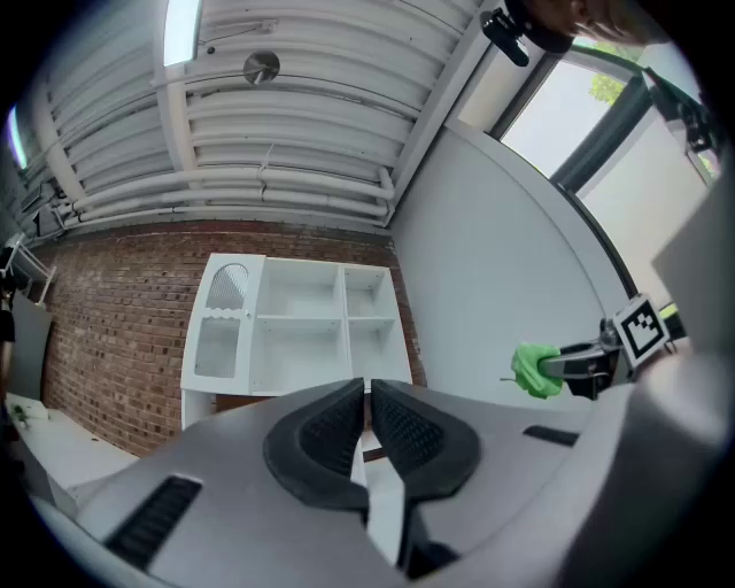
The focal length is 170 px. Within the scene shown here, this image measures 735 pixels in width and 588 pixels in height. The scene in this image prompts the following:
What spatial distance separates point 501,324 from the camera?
71.1cm

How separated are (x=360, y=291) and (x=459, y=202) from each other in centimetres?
88.6

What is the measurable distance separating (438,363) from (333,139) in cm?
182.1

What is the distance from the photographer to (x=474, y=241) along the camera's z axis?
0.864 m

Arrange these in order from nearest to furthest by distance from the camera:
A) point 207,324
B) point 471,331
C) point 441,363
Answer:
point 207,324
point 471,331
point 441,363

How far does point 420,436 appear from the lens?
6.2 centimetres

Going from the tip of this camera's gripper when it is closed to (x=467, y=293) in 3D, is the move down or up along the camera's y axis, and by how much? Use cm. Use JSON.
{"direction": "up", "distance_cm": 5.5}

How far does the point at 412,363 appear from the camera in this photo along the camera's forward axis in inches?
45.22

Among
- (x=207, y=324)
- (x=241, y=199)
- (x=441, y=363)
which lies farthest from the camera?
(x=241, y=199)

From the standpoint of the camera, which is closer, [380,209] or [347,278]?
[347,278]

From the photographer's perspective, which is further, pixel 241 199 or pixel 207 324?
pixel 241 199

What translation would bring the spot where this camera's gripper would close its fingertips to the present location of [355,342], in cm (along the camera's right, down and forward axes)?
(-7.8, 24.3, 91.1)

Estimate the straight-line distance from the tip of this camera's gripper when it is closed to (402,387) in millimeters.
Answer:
21

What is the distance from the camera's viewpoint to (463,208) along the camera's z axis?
3.047ft

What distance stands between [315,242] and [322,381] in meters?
1.049

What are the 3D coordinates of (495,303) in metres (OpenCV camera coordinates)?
(0.639, 0.050, 0.748)

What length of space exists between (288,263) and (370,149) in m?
1.177

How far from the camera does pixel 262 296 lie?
794mm

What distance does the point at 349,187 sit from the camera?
1159mm

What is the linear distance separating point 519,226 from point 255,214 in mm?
1815

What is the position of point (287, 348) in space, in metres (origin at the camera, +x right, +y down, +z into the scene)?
(-0.438, 0.303, 0.884)

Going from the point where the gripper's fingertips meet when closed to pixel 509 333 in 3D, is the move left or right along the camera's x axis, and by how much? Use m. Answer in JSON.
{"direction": "right", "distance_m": 0.659}

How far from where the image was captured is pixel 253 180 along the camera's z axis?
3.376 ft

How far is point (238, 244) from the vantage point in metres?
1.136

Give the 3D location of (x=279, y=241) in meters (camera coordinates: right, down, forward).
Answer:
(-0.696, -0.416, 1.266)

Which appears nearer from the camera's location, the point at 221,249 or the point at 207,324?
the point at 207,324

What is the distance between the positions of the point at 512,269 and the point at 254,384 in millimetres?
1257
